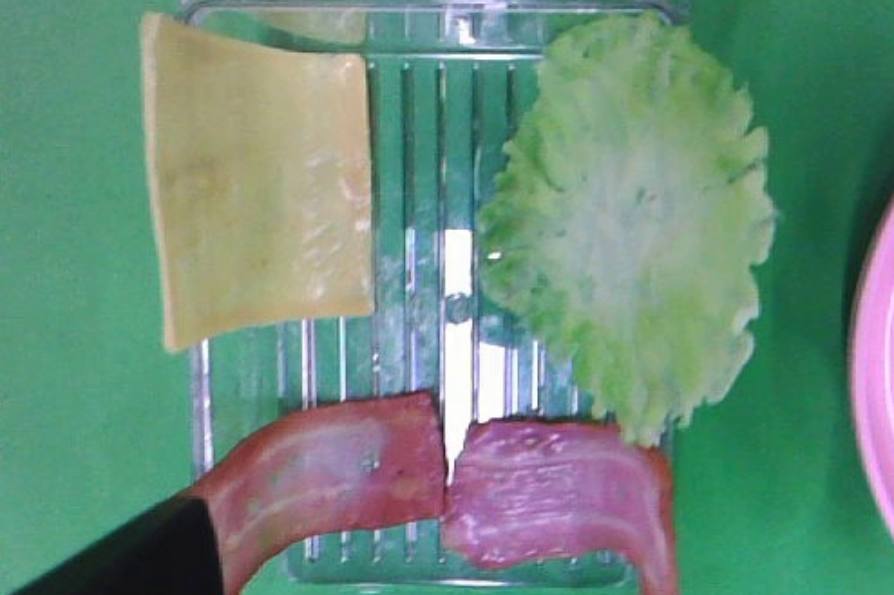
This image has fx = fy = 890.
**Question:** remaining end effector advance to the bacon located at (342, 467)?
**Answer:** About 15.7 cm

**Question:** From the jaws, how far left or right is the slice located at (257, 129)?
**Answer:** Left 8.9 cm

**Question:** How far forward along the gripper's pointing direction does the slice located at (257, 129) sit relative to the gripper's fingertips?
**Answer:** About 16.2 cm

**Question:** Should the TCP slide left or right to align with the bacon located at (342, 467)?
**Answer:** Left

